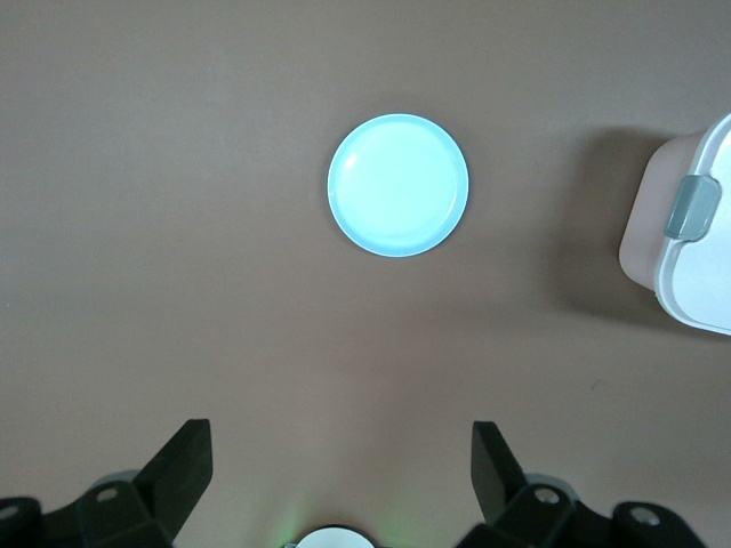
[request] Depth of the spot at pixel column 519, row 259 from the viewer in cm?
[reply] 61.8cm
[request] nearer the camera? the spot at pixel column 179, row 353 or the spot at pixel column 631, row 65
[reply] the spot at pixel column 631, row 65
[request] Length of the straight line joining the spot at pixel column 631, row 65 and the spot at pixel column 179, row 353 in cm?
[reply] 73.7cm
[request] Distance from the spot at pixel column 417, row 309 to the spot at pixel column 519, row 259 in cm?
[reply] 15.9cm
[request] Give the depth of the spot at pixel column 412, row 265 relative to the camera. Use cm.
[reply] 62.5cm
